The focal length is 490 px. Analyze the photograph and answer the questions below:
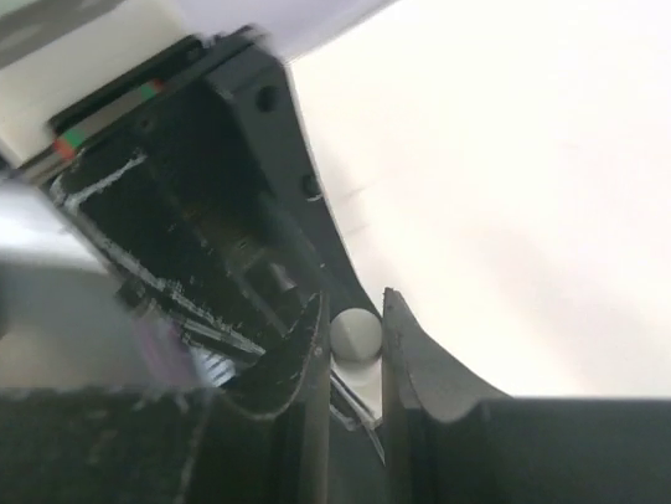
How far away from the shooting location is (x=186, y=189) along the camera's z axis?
0.154m

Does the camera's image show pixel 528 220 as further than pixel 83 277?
No

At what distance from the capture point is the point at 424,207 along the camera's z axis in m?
0.496

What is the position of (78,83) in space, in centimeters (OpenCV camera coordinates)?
(-6.7, -4.4, 12.8)

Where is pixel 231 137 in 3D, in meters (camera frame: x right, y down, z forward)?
(-0.031, -0.035, 0.148)

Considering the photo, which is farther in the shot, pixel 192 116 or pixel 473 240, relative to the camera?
pixel 473 240

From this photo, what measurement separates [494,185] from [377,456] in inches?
11.10

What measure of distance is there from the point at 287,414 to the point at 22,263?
27.56 inches

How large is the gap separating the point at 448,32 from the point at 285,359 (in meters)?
0.569

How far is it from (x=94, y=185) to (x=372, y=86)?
0.496 meters

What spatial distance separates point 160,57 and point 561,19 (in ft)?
1.749

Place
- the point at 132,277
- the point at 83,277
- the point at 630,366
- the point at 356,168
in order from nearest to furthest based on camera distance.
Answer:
the point at 132,277, the point at 630,366, the point at 356,168, the point at 83,277

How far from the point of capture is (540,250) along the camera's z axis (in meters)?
0.445

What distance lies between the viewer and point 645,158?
444 millimetres

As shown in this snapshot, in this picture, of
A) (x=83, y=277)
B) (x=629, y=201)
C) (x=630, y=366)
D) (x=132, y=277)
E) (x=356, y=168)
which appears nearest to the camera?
(x=132, y=277)

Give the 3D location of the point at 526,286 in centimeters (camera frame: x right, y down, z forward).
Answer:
(17.7, 3.2, 43.8)

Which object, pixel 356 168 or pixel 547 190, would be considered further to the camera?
pixel 356 168

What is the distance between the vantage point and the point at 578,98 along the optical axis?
1.592 ft

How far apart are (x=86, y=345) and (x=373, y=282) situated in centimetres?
33.8

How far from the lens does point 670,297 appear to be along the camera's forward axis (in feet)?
1.306

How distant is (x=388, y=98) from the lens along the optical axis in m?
0.558

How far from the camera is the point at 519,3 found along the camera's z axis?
54.9cm

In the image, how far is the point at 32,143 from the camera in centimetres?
12.7
